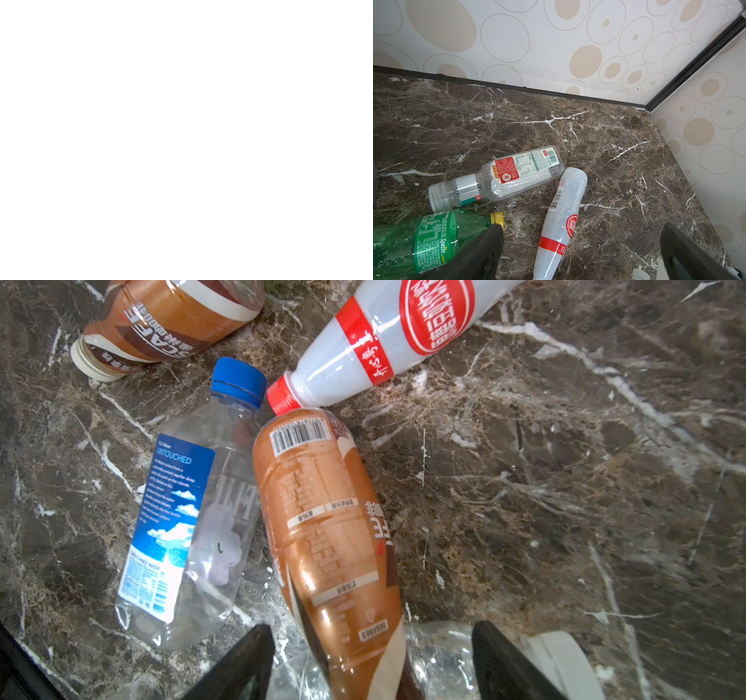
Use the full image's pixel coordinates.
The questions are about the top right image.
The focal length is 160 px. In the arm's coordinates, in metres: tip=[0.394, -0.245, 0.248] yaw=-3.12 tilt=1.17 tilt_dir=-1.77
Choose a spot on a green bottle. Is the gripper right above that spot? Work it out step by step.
Green bottle: at (404, 242)
Spot straight below the gripper: (515, 258)
Error right in the image ≈ -0.131 m
Error up in the image ≈ 0.008 m
Image right, in the arm's axes = (cos(yaw), sin(yaw)) = (cos(-3.12), sin(-3.12)) = (-1.000, -0.022)
Image up, in the arm's axes = (-sin(yaw), cos(yaw)) = (0.022, -1.000)
Move = error right × image right + error up × image up = -0.131 × (-1.000, -0.022) + 0.008 × (0.022, -1.000) = (0.131, -0.005) m
New position = tip + move = (0.394, -0.245) + (0.131, -0.005) = (0.525, -0.250) m
Length of the move = √(0.131² + (-0.005)²) = 0.131 m
Lined up (within 0.02 m)? 0.131 ≥ 0.02, so no
